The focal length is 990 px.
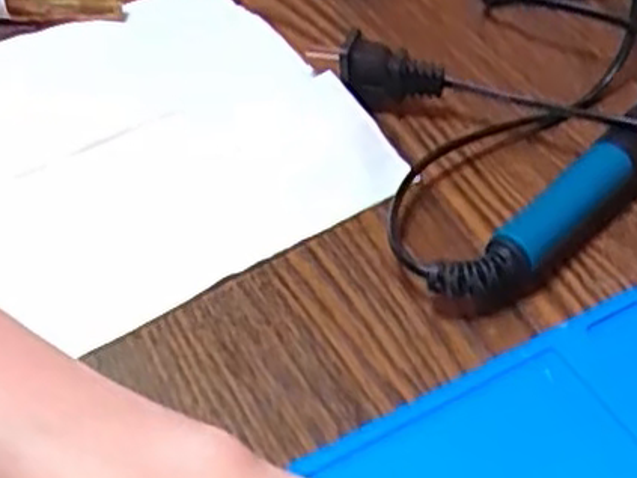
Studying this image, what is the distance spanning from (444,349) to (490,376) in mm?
18

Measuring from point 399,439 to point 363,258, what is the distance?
7.1 cm

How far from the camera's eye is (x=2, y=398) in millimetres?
245

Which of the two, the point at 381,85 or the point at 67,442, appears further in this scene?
the point at 381,85

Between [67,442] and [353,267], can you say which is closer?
[67,442]

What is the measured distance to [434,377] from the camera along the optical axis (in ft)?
0.992

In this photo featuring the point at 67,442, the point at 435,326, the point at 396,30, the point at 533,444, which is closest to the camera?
the point at 67,442

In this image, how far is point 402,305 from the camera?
1.060 ft

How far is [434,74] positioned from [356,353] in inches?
4.84

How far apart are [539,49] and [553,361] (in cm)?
17.5

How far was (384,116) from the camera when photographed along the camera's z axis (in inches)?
15.10

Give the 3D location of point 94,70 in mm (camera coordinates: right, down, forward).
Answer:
(-95, -71, 430)

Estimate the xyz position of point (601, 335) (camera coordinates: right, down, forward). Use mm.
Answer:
(89, 30, 308)

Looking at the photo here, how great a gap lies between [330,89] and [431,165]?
5.1 cm

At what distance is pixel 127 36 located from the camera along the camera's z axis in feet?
1.434

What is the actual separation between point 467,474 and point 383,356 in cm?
4.5

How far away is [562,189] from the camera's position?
329 mm

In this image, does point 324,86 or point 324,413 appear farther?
point 324,86

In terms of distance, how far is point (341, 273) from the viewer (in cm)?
33.2

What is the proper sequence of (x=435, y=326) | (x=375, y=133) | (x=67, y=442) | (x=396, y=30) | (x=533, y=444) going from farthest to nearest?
(x=396, y=30)
(x=375, y=133)
(x=435, y=326)
(x=533, y=444)
(x=67, y=442)

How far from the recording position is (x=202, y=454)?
0.238 m

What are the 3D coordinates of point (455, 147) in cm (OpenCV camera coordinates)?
(5.1, -3.4, 36.4)

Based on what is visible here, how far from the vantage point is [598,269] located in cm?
33.3
